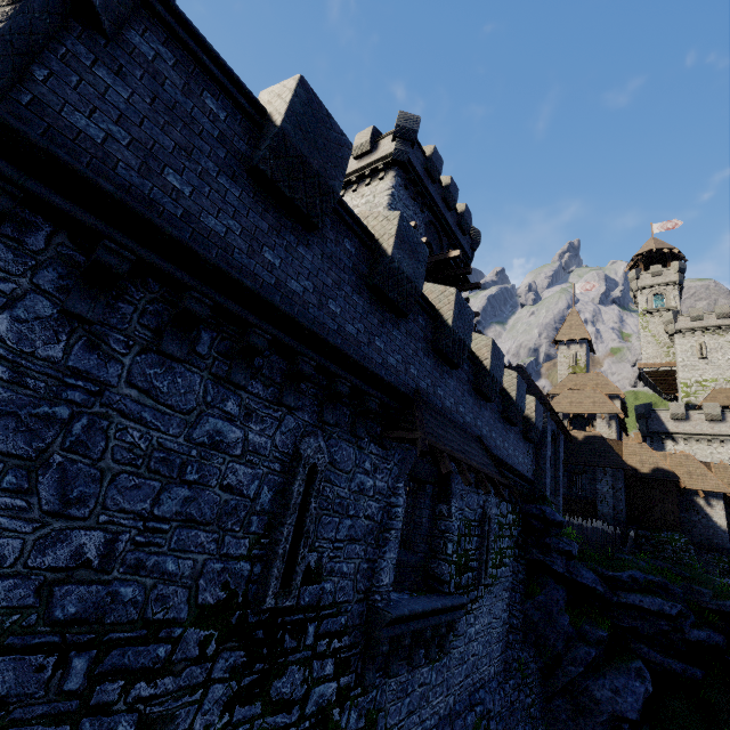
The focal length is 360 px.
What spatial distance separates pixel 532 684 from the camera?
14562 mm

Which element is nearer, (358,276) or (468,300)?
(358,276)

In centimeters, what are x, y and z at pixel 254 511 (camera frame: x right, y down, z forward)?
(-166, 221, 550)

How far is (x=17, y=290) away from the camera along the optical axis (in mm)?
3531

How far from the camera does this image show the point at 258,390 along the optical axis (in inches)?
223

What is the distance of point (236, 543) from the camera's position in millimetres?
5230

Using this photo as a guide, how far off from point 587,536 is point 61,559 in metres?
26.8

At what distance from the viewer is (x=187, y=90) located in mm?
4609

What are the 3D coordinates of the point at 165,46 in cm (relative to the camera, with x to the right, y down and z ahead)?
(-241, -386, 442)

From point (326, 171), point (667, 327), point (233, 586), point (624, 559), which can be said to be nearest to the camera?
point (233, 586)

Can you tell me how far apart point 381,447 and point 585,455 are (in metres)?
27.4

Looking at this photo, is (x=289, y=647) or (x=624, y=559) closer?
(x=289, y=647)

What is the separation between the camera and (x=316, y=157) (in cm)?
568

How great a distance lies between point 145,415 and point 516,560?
16242mm

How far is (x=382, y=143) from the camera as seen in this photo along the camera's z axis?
71.0 ft

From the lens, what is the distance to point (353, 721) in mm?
6949

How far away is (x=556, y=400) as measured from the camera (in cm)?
3781

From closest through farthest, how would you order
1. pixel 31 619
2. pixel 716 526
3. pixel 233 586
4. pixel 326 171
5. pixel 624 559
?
pixel 31 619 → pixel 233 586 → pixel 326 171 → pixel 624 559 → pixel 716 526

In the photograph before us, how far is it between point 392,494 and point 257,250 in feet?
19.8

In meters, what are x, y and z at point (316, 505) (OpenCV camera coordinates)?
(-0.84, 2.44, 6.32)

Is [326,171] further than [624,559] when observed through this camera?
No

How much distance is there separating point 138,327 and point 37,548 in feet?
7.92

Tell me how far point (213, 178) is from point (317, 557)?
6206 mm
